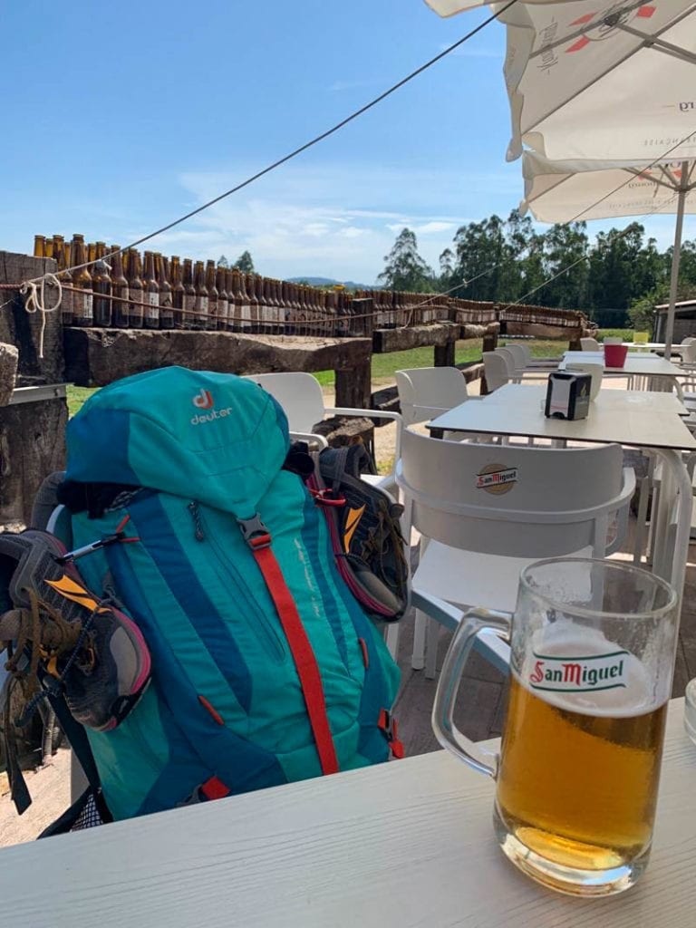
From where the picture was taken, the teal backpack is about 1.19 m away.
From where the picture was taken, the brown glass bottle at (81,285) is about 2.54 m away.
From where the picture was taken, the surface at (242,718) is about 1.15 m away.
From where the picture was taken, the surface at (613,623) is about 0.82 m away.
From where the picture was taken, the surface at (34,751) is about 1.78 m away.
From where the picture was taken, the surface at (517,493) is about 1.60 m away.
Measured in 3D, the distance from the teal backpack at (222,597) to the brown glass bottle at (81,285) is 1.58 m.
